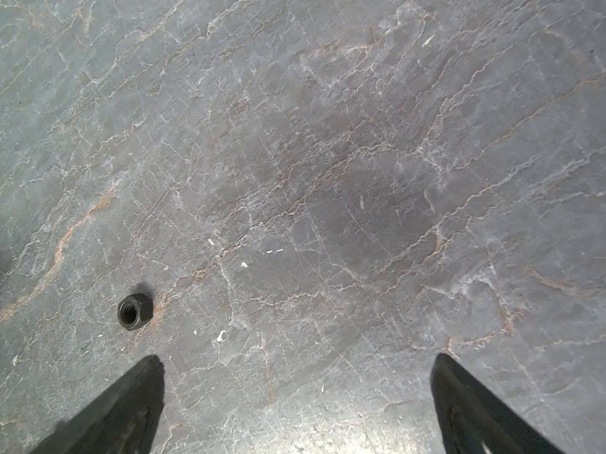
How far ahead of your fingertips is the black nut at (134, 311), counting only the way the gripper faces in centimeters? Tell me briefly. Estimated 9.4 cm.
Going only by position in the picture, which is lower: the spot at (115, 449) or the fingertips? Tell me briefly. The spot at (115, 449) is lower in the picture.
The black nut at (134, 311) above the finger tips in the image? Yes.
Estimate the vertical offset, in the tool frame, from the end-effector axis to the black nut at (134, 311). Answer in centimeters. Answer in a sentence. It's 6.3 cm down in the gripper's frame.
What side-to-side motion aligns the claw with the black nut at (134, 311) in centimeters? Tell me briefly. Best guess: 11.8 cm to the left.
